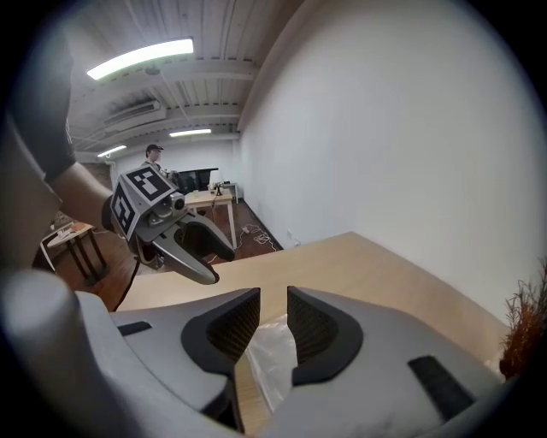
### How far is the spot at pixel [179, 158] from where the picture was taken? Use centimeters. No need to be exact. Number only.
374

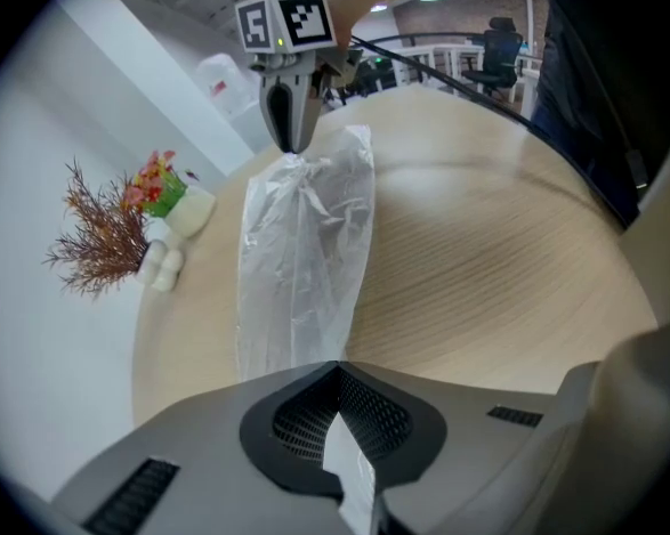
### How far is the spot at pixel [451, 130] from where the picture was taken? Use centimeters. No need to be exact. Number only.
14

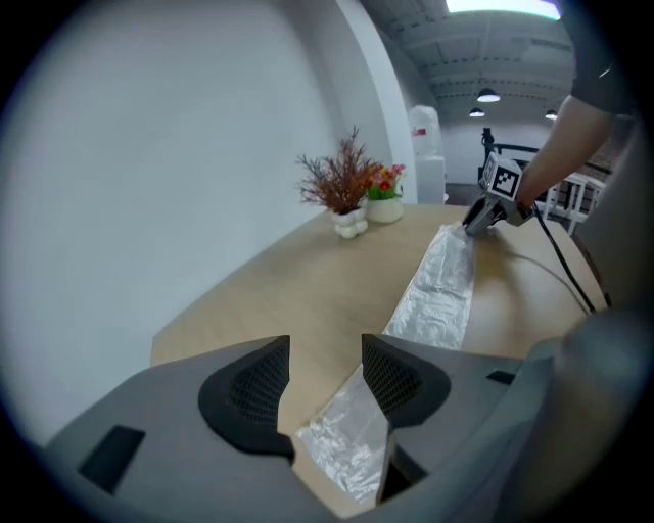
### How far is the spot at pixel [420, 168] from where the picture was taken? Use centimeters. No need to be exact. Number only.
117

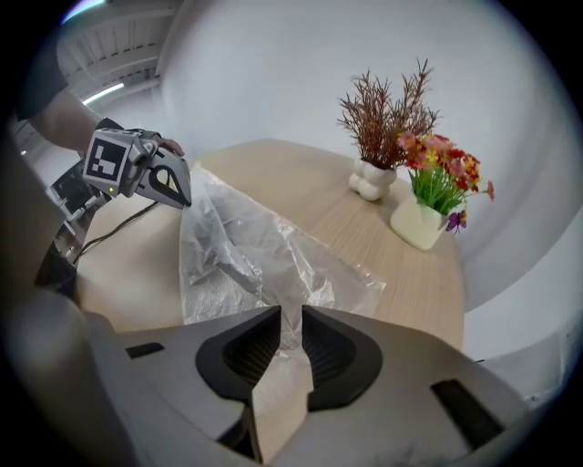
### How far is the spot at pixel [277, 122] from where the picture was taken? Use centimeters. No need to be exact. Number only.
71

